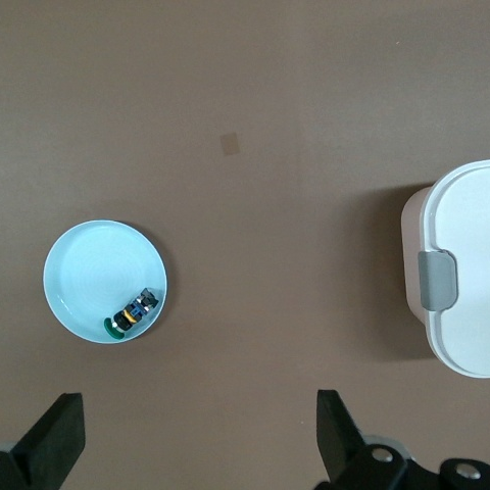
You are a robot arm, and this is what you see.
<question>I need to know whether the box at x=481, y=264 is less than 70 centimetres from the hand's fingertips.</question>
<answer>yes</answer>
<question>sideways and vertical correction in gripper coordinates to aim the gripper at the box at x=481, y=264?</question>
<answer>right by 27.7 centimetres, up by 2.4 centimetres</answer>
